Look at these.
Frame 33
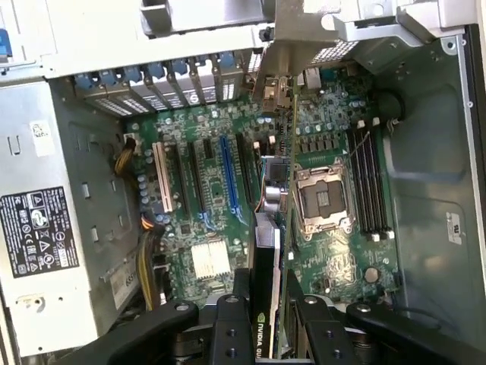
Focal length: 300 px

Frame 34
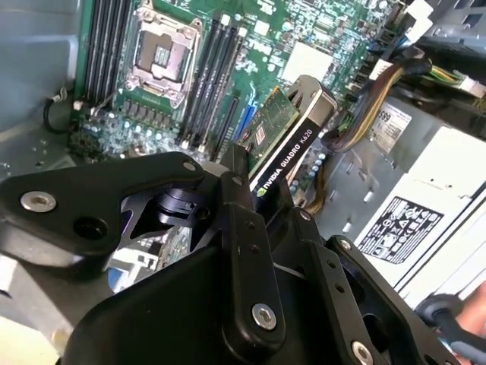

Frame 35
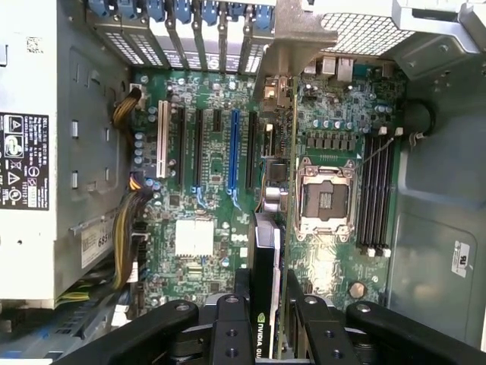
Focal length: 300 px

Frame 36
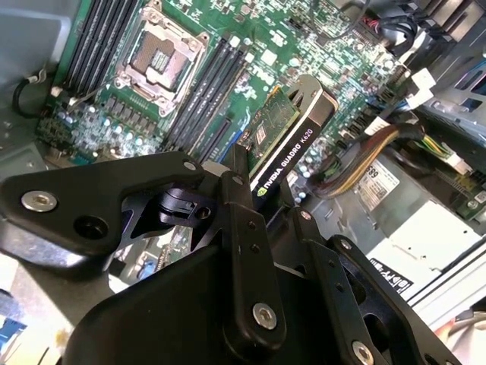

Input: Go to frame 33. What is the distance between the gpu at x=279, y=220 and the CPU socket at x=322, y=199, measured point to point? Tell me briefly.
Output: Roughly 25.7 cm in a straight line.
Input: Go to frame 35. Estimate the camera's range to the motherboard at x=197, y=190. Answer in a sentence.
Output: It's 35.4 cm away.
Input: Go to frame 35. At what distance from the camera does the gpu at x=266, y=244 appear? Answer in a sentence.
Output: The camera is 13.5 cm from the gpu at x=266, y=244.
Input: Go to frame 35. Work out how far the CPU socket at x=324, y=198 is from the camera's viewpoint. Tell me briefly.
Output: 36.5 cm.
